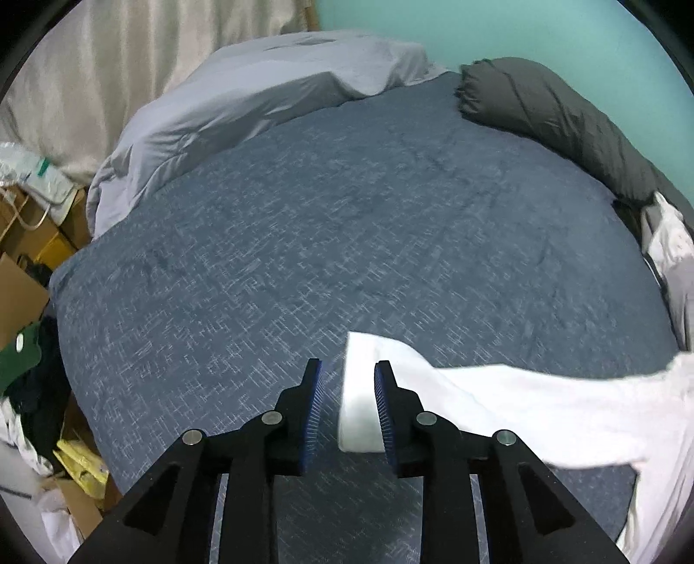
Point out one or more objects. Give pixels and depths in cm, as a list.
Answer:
- dark rolled duvet [542,108]: 40.8 cm
- pale grey blanket [243,99]: 37.9 cm
- blue bed cover [325,218]: 33.7 cm

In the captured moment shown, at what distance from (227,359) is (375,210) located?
0.26 metres

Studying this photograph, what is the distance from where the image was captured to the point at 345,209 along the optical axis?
1.133 ft

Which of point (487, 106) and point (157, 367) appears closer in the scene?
point (157, 367)

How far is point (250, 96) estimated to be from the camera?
38.6cm

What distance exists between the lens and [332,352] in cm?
24.4

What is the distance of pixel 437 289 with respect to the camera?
0.28 meters

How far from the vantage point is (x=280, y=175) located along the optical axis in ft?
1.26

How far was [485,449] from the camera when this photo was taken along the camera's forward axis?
0.06 meters

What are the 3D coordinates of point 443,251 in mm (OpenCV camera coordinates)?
(117, -54, 313)

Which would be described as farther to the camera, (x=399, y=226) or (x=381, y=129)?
(x=381, y=129)

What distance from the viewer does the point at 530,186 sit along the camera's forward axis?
16.40 inches

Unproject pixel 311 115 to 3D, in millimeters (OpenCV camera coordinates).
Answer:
(-87, -416, 512)

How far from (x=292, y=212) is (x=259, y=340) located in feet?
0.59

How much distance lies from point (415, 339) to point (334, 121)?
50.2 cm

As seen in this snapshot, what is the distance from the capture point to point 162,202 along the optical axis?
351 mm

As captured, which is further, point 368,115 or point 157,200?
point 368,115

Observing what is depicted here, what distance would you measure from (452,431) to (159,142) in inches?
20.54
